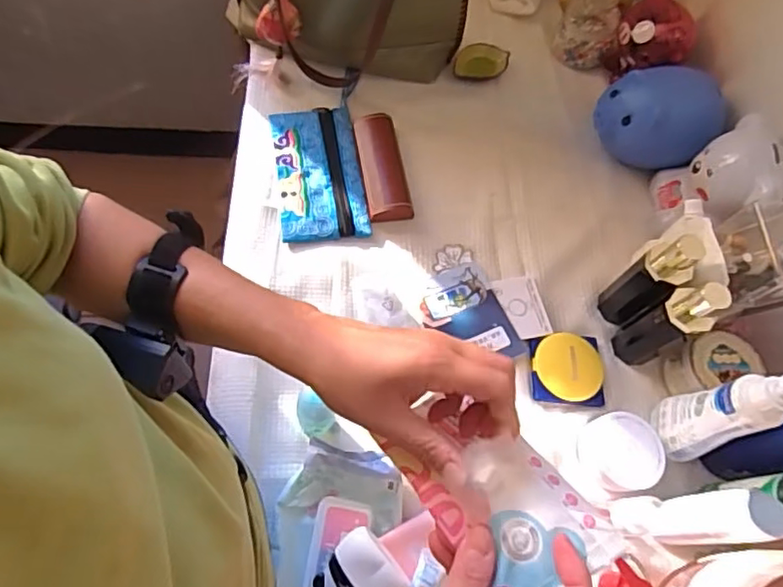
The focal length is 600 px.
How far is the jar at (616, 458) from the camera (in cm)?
65.4
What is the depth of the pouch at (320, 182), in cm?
81.5
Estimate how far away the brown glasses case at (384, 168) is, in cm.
81.4
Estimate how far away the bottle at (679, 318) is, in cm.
65.6
